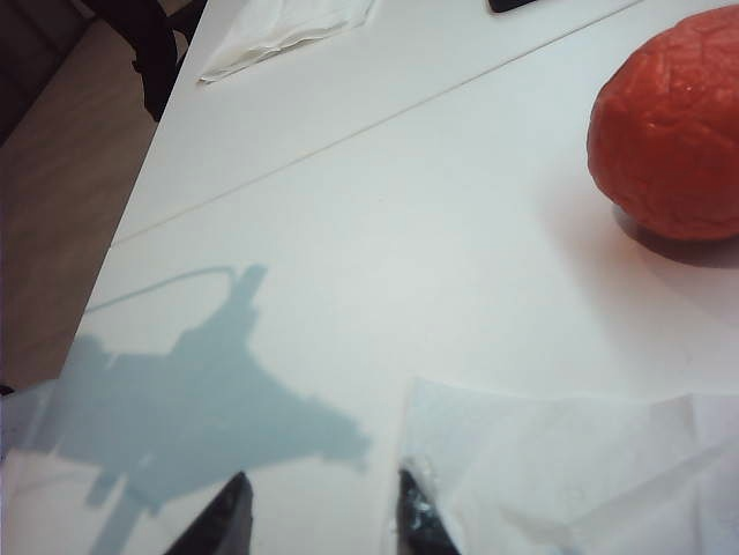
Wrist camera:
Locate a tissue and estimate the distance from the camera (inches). <565, 463>, 6.6 in
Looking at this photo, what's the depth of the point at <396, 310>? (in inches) Approximately 9.5 in
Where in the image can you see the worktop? <381, 230>
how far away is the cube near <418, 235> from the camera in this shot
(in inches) I can't spot any cube.
